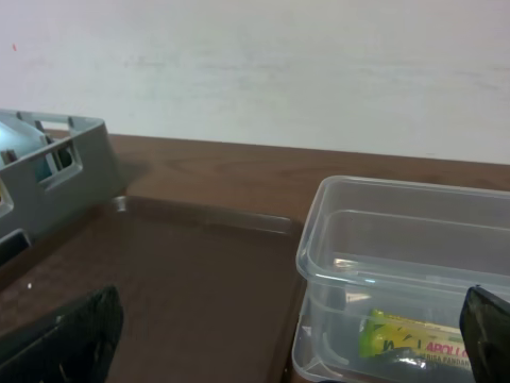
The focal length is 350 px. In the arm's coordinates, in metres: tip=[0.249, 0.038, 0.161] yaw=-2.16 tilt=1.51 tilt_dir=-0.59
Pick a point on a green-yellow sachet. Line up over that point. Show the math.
Green-yellow sachet: at (418, 338)
Spot straight below the gripper: below the picture
Gap right in the picture: about 0.091 m
Gap up in the picture: about 0.112 m
Picture right, in the arm's axes = (cos(yaw), sin(yaw)) = (cos(-2.16), sin(-2.16)) = (-0.556, -0.831)
Picture up, in the arm's axes = (-sin(yaw), cos(yaw)) = (0.831, -0.556)
Move = gap right * picture right + gap up * picture up = 0.091 * (-0.556, -0.831) + 0.112 * (0.831, -0.556) = (0.042, -0.138) m
New position = tip + move = (0.249, 0.038) + (0.042, -0.138) = (0.291, -0.100) m
Length of the move = sqrt(0.042^2 + (-0.138)^2) = 0.144 m
Lined up before the move (within 0.02 m)? 0.144 >= 0.02, so no
